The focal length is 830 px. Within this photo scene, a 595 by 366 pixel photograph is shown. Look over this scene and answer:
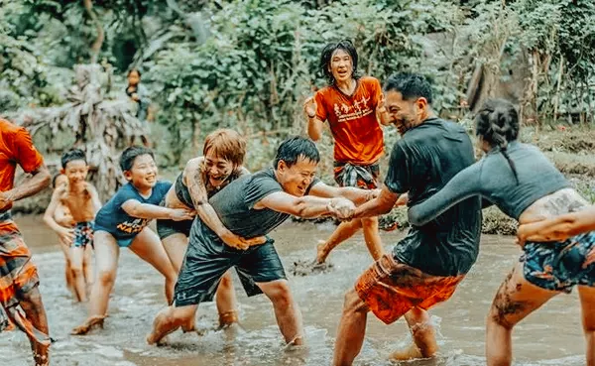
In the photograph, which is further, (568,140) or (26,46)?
(26,46)

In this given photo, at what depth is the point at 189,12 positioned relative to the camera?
61.0ft

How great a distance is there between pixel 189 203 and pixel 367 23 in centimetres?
637

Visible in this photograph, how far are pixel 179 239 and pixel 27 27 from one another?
598 inches

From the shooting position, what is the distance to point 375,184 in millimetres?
7145

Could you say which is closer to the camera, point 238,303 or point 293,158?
point 293,158

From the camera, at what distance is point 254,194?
4.97 meters

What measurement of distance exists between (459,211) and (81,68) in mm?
9628

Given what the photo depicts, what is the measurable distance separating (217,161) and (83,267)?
325 centimetres

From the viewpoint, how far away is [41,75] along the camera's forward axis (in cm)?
1505

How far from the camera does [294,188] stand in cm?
502

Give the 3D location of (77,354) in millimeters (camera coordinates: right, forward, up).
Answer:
(-1576, 5969, -1231)

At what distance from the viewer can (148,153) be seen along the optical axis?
6574 millimetres

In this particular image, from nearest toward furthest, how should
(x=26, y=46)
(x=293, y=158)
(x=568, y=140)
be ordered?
(x=293, y=158), (x=568, y=140), (x=26, y=46)

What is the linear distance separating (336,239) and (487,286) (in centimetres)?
140

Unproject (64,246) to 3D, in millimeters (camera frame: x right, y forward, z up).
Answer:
(-2245, 8031, -613)

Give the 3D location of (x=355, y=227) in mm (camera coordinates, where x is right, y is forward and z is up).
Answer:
(507, 7266, -390)

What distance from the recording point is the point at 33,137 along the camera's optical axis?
535 inches

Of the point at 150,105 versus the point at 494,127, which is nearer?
the point at 494,127

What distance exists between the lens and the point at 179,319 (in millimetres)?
5555

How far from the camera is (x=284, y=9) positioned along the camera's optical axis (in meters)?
12.5

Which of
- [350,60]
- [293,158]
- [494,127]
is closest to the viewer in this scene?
[494,127]

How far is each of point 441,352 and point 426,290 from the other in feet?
2.88
